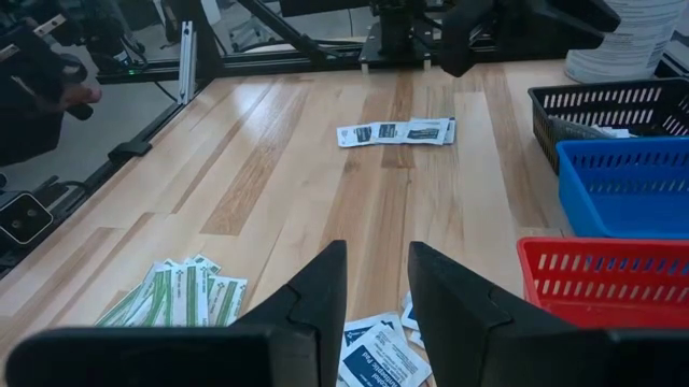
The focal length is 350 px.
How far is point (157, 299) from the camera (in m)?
0.29
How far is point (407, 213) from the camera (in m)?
0.34
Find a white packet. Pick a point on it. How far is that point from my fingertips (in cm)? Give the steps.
Where the fingertips would meet: pixel (378, 252), depth ≈ 10.9 cm
White packet: pixel (355, 135), depth ≈ 46.2 cm
Ahead = object depth - fingertip depth = 46.2 - 10.9 = 35.3 cm
Right of the fingertips ≈ 0.4 cm
Down from the fingertips ≈ -9.5 cm
Straight-line distance = √(ahead² + right² + down²) = √(35.3² + 0.4² + (-9.5)²) = 36.6 cm
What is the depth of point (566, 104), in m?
0.39
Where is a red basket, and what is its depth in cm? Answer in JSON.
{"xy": [608, 283], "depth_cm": 23.5}
